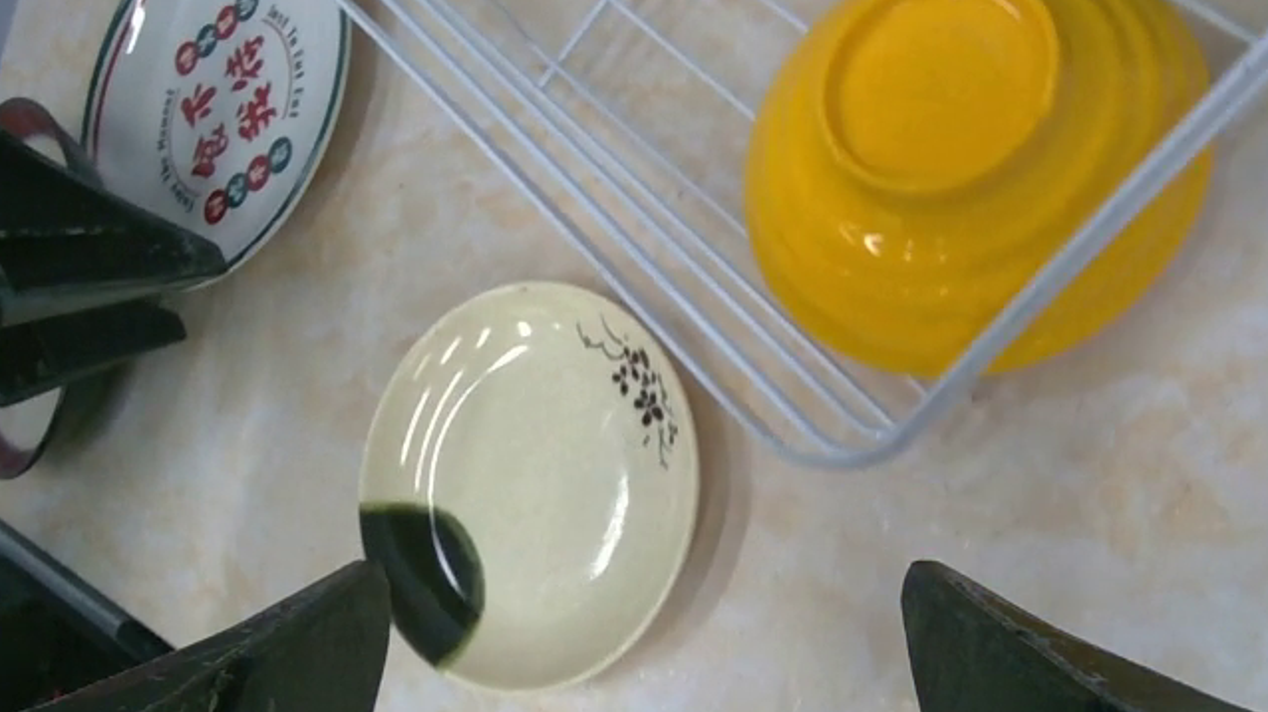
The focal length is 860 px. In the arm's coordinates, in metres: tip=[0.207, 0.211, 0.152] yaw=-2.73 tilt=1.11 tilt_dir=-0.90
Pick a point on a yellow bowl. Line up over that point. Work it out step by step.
Yellow bowl: at (976, 94)
Where the gripper would land: (857, 592)
Offset right in the picture ≈ 0.054 m
Offset up in the picture ≈ 0.111 m
Picture right, in the arm's axes = (cos(yaw), sin(yaw)) = (cos(-2.73), sin(-2.73)) = (-0.916, -0.400)
Picture up, in the arm's axes = (-sin(yaw), cos(yaw)) = (0.400, -0.916)
Move = offset right × picture right + offset up × picture up = 0.054 × (-0.916, -0.400) + 0.111 × (0.400, -0.916) = (-0.005, -0.123) m
Target = tip + move = (0.207, 0.211) + (-0.005, -0.123) = (0.202, 0.088) m
Length of the move = √((-0.005)² + (-0.123)²) = 0.123 m
Lined up to begin with (within 0.02 m)? 0.123 ≥ 0.02, so no
